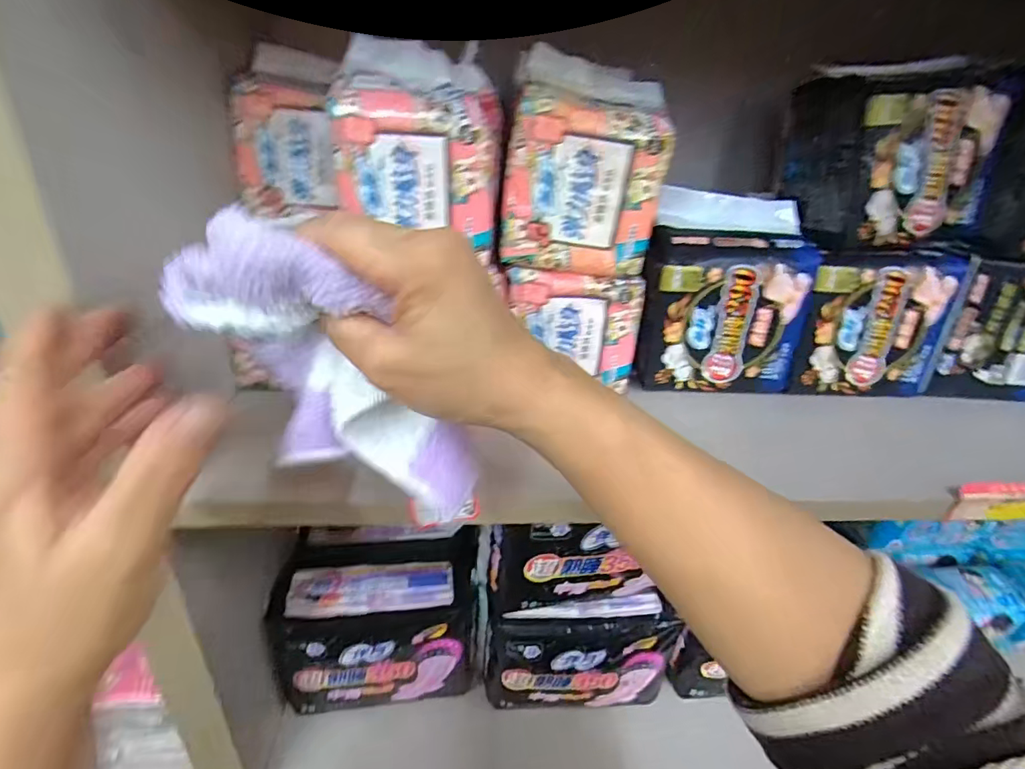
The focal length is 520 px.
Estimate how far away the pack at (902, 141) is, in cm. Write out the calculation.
Edges: (783, 152), (1024, 152)
Physical size ≈ 17.9 cm
Size in pixels = 1024 − 783 = 241 px
Distance = focal length × physical size / size in pixels = 520 × 17.9 / 241 = 38.6 cm
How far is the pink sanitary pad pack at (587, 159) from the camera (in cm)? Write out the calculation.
Edges: (587, 60), (587, 275)
Physical size ≈ 14.2 cm
Size in pixels = 275 − 60 = 215 px
Distance = focal length × physical size / size in pixels = 520 × 14.2 / 215 = 34.3 cm
